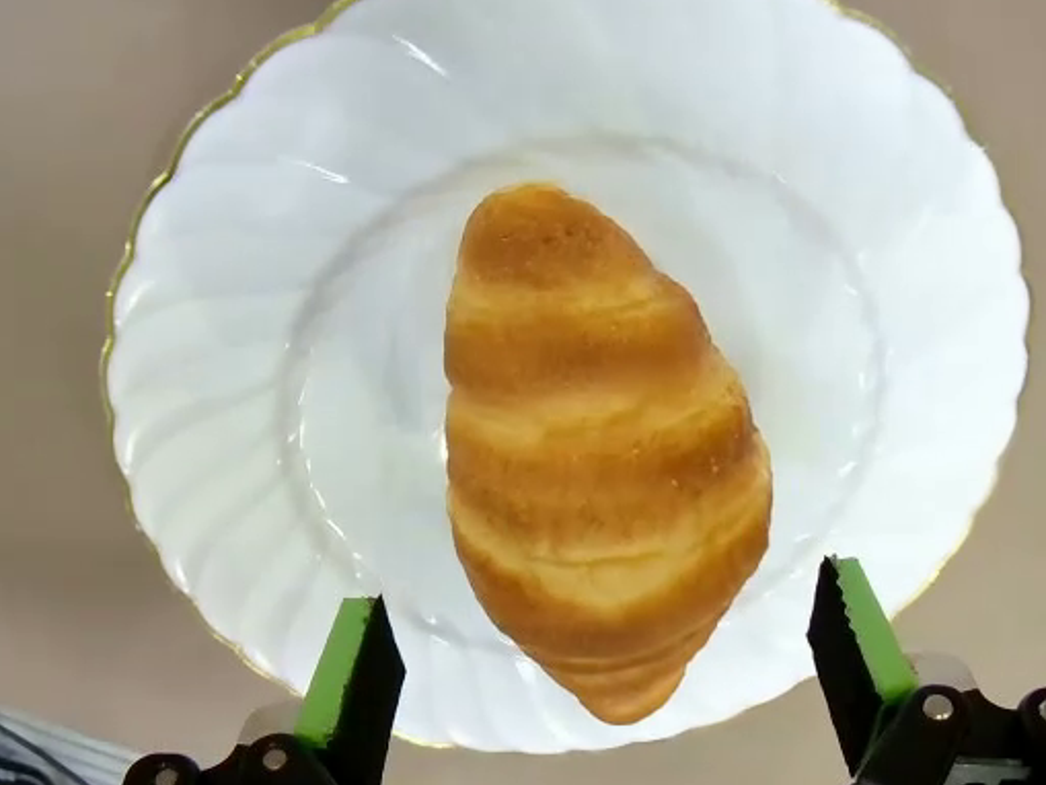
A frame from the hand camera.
1. In a top-bottom mirrored copy of this photo, which side shows the white plate at [214, 340], left or right?
a) left
b) right
a) left
2. Is the white plate at [214, 340] closer to the image's left edge than to its right edge?
a) no
b) yes
b) yes
